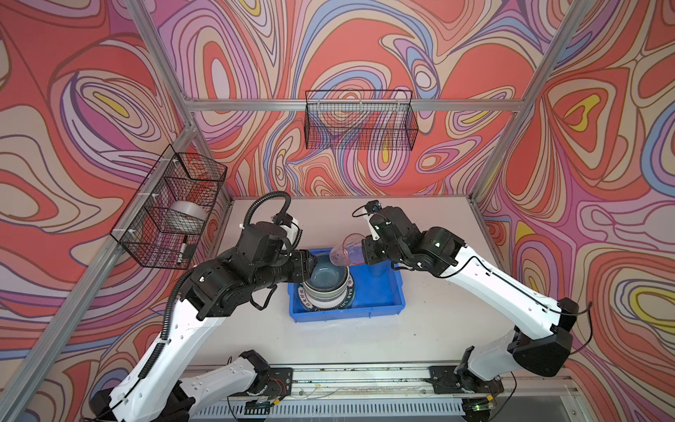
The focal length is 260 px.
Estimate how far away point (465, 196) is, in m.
1.284
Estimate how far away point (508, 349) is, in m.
0.491
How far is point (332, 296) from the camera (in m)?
0.809
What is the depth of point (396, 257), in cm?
54.1
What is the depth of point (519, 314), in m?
0.426
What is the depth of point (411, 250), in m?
0.501
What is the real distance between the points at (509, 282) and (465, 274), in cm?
7.3
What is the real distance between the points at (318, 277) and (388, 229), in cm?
43.3
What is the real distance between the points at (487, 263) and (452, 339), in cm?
48.6
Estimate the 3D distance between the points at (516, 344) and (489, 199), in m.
0.860
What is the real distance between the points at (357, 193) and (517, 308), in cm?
92.4
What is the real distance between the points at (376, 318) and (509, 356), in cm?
41.8
